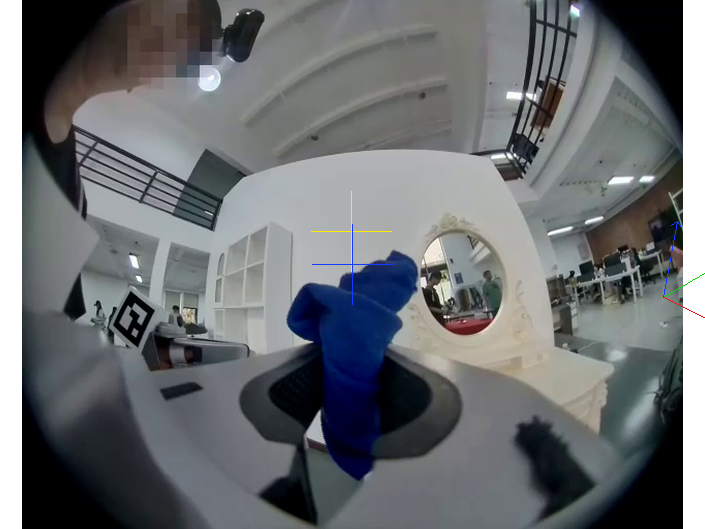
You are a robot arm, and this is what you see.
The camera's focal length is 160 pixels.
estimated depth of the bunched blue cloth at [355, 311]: 8.7 cm
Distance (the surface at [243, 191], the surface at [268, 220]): 132.6 cm
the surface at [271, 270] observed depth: 104.0 cm
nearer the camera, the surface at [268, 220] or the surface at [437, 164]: The surface at [437, 164]
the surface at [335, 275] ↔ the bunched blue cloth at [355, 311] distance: 97.5 cm
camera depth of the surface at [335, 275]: 105.2 cm
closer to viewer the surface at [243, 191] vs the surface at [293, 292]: The surface at [293, 292]
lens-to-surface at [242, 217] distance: 187.4 cm
